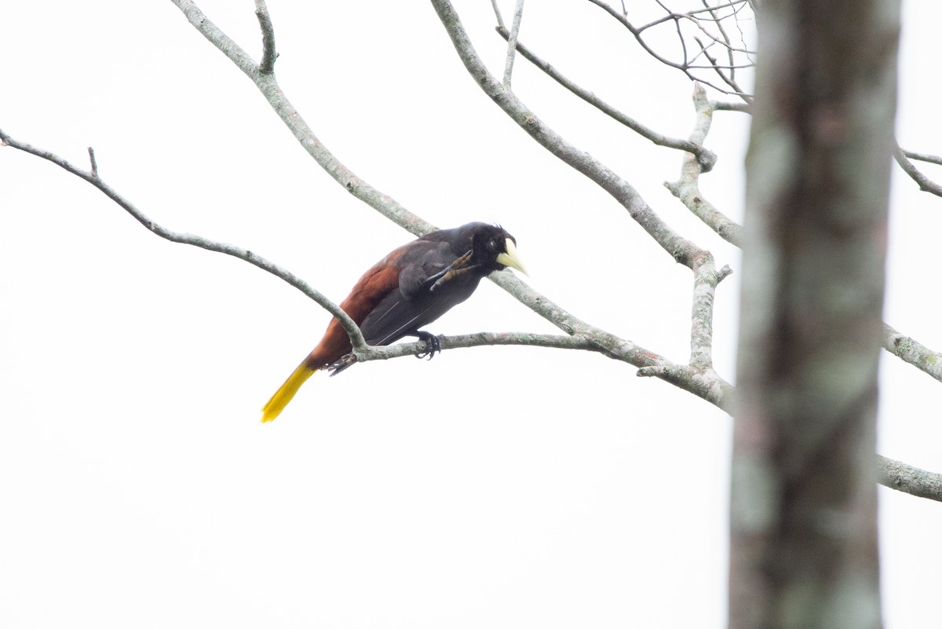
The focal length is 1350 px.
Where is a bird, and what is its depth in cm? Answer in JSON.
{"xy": [407, 298], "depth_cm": 160.1}
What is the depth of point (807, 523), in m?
0.74
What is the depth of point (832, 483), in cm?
73.4
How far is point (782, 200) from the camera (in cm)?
73.3
